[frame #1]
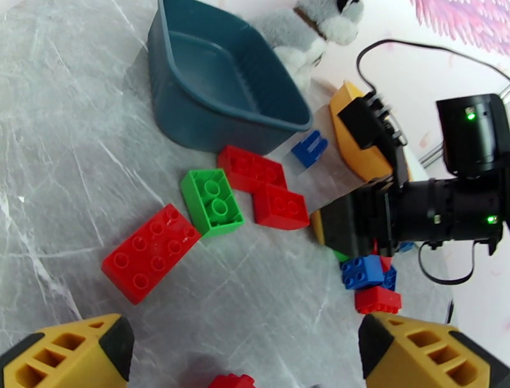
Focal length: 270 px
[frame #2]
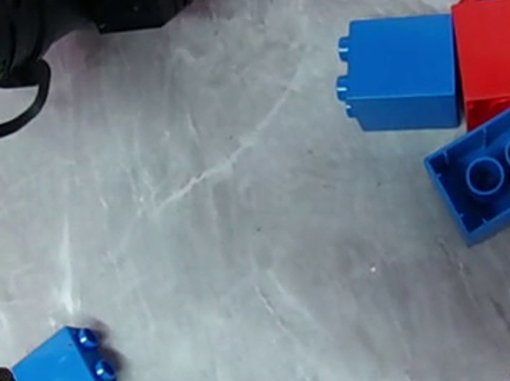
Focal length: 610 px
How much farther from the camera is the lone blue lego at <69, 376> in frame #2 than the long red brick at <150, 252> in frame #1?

2.6 inches.

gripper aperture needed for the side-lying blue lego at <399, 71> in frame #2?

Around 1.7 inches.

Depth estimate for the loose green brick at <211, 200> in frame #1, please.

Around 7.9 inches.

